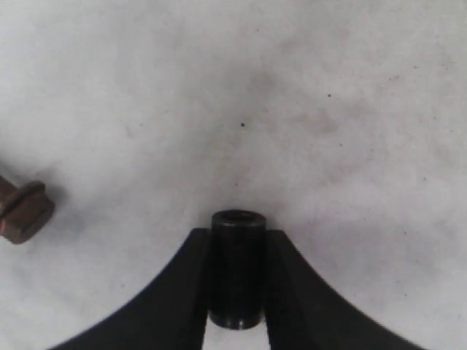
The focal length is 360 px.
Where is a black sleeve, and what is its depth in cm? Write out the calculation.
Pixel: (238, 281)
Opposite edges: (236, 330), (239, 210)
Size in pixels = √((239 − 236)² + (330 − 210)²) = 120 px
Actual size ≈ 3.6 cm
Distance from the camera = focal length × actual size / size in pixels = 360 × 3.6 / 120 = 10.8 cm
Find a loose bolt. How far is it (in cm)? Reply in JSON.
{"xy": [22, 212], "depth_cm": 10.4}
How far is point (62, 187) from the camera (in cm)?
11.6
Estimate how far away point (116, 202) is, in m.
0.118
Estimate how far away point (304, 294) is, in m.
0.078
